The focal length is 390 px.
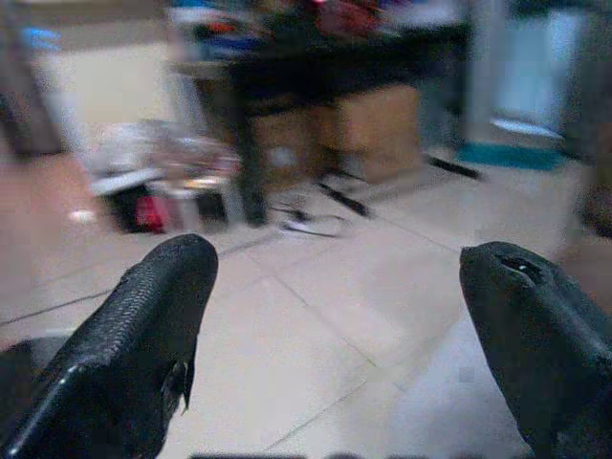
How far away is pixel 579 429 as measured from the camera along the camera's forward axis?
0.063 meters

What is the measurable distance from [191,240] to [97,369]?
0.058 metres

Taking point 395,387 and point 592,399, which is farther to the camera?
point 395,387

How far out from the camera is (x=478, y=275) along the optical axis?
0.091m

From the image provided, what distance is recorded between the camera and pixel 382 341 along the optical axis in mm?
1019

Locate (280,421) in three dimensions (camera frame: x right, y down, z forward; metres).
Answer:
(-0.068, 0.424, 0.858)

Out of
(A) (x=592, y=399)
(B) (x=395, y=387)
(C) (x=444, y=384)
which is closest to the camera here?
(A) (x=592, y=399)

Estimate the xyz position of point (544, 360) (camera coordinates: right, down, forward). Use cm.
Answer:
(4.1, 2.3, 6.9)

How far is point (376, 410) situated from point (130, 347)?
89.6 cm

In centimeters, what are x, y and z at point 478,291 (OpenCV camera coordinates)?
(3.9, 1.5, 9.1)

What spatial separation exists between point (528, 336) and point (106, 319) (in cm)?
7.5

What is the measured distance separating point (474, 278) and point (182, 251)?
0.245ft

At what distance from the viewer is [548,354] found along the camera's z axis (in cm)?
6.8

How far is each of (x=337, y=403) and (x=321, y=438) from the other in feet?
0.291

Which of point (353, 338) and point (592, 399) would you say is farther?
point (353, 338)

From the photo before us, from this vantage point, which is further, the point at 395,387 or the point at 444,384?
the point at 395,387

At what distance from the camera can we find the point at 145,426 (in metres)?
0.063

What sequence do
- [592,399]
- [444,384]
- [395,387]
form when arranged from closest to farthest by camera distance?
[592,399], [444,384], [395,387]

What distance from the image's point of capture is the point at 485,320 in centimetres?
8.9

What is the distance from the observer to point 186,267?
0.321 feet

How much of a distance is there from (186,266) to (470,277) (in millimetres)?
71

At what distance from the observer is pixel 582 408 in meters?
0.061

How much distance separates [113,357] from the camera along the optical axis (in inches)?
2.35
